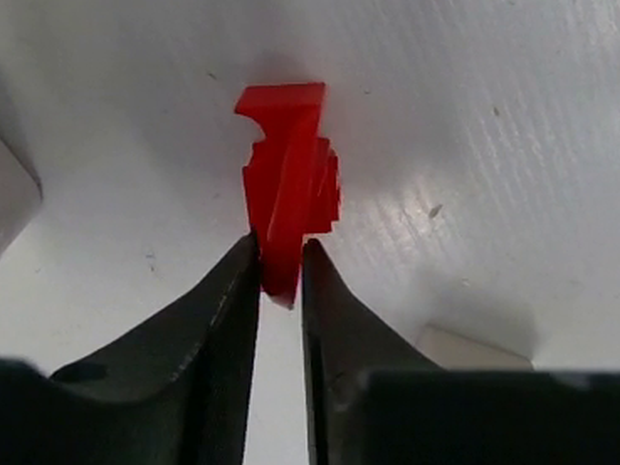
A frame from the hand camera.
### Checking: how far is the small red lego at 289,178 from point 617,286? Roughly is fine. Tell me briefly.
Best guess: 0.10 metres.

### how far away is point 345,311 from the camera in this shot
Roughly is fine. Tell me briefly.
0.10 metres from the camera.

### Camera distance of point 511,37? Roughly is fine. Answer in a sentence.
The depth is 0.14 metres.

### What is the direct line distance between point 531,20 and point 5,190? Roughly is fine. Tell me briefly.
Roughly 0.13 metres in a straight line.

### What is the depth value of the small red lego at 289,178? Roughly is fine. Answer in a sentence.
It's roughly 0.13 metres from the lens.

